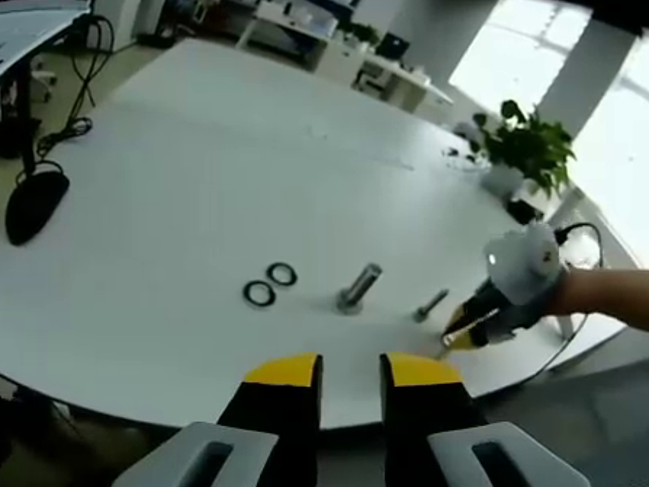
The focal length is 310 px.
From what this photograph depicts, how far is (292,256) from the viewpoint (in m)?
0.379

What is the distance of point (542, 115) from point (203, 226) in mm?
3267

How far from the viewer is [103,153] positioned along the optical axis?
0.348 meters

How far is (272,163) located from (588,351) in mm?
827

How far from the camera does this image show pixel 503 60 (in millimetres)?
2919

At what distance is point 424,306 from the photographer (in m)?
0.409

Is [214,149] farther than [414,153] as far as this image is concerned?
No

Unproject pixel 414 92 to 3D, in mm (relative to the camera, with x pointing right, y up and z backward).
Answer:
(1023, 1727, -3123)

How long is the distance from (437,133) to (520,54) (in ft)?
9.612

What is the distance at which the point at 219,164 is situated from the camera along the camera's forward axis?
44.4 cm

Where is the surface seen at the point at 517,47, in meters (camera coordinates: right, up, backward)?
(2.398, 2.421, -2.697)

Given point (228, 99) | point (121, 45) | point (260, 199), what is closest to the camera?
point (260, 199)

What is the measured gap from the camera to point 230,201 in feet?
1.310

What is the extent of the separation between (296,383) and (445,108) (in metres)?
3.818

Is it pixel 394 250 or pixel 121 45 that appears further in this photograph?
pixel 121 45

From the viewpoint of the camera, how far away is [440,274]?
1.581 ft

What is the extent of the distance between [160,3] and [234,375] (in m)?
4.144

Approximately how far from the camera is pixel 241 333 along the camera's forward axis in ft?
0.921

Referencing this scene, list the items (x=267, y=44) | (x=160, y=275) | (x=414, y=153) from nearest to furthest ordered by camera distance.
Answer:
(x=160, y=275), (x=414, y=153), (x=267, y=44)

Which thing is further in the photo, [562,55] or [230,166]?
[562,55]

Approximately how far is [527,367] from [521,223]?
2.159ft

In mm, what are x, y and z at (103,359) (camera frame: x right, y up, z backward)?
(-189, -103, -199)

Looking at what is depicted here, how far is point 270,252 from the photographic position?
1.209 ft
